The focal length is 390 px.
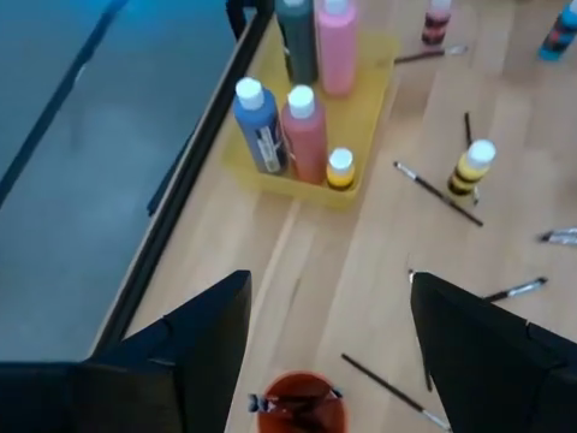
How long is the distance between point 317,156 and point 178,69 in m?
1.535

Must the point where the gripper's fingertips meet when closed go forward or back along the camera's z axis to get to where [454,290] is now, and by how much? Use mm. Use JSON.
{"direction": "back", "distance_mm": 17}

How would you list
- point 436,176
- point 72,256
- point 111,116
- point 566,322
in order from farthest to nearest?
point 111,116
point 72,256
point 436,176
point 566,322

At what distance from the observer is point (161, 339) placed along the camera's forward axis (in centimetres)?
6.6

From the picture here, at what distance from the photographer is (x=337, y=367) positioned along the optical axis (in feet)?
1.491

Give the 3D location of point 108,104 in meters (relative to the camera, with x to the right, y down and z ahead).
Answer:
(-0.805, -0.503, 1.750)

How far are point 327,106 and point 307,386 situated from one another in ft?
1.309

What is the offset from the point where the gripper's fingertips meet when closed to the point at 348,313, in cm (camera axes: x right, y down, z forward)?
(6.1, 9.9, 36.7)

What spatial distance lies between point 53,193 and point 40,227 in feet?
0.504

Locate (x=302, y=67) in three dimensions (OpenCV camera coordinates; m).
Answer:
(0.020, -0.215, 0.564)

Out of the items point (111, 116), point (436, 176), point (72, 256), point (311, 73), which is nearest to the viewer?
point (436, 176)

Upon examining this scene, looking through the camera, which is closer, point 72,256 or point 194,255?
point 194,255

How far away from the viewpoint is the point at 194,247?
53.3cm

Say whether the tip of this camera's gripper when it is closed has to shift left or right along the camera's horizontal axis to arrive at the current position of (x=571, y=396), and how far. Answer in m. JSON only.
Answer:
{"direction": "right", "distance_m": 0.027}

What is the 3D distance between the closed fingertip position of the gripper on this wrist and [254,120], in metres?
0.353

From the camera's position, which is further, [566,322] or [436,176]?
[436,176]

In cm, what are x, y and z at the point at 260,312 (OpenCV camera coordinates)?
(-3.6, 12.1, 49.0)

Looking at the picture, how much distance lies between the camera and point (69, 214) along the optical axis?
1.564m

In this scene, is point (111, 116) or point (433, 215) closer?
point (433, 215)

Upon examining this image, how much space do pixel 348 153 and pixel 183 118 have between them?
1380mm

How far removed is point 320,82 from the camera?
0.606 meters

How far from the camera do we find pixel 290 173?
21.33 inches

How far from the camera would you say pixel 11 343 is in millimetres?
1392

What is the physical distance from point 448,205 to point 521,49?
0.949 ft

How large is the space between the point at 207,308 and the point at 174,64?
1.925m

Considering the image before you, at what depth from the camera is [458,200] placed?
0.511 metres

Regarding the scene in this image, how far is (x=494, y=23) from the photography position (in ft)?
2.003
